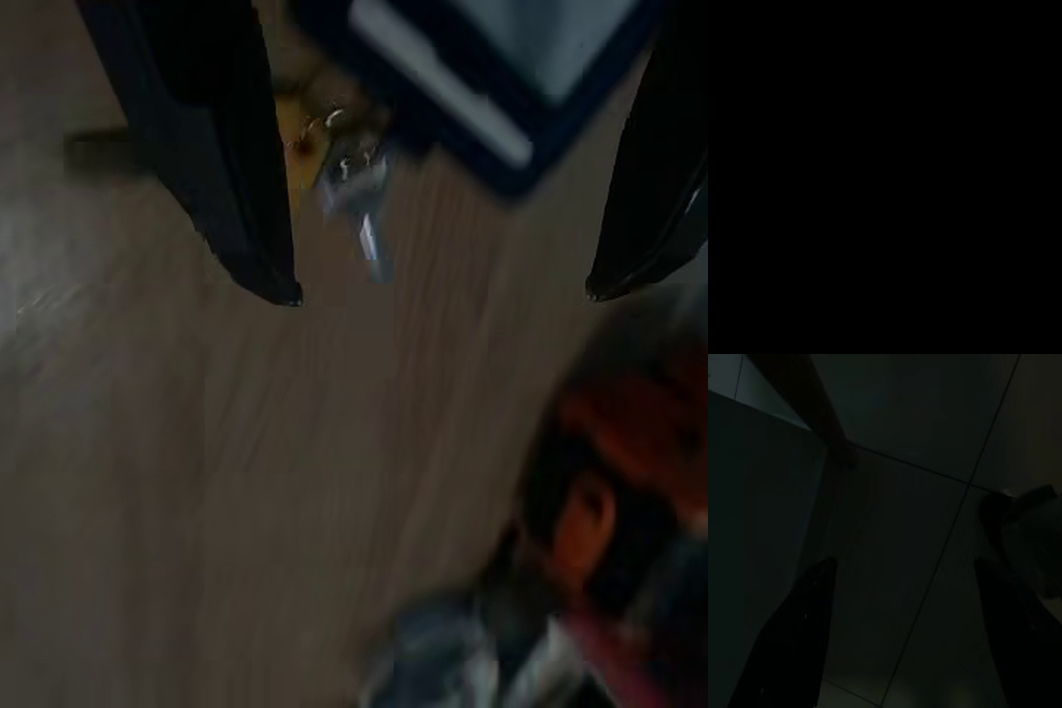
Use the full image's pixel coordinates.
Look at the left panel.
The small key located at (364, 223) is how far from the camera, in mm? 157 millimeters
The spot at (559, 361) further away than the badge holder located at (513, 73)? (Y/N) Y
Distance of the spot at (382, 216) from the lens, in mm? 158 millimeters
Quick sanity check: the spot at (579, 350) more than 200 millimeters out from the camera? (Y/N) Y
Could you figure out which of the spot at (571, 584) and the spot at (220, 478) is farther away? The spot at (571, 584)
What distance is the spot at (130, 494) from the camera at, in mm? 174 millimeters
In this picture, how far from the camera is the spot at (79, 494), in mm? 165 millimeters
Determine the distance from the badge holder located at (513, 73) to the small key located at (364, 223). Report lengths in mm. 54 millimeters
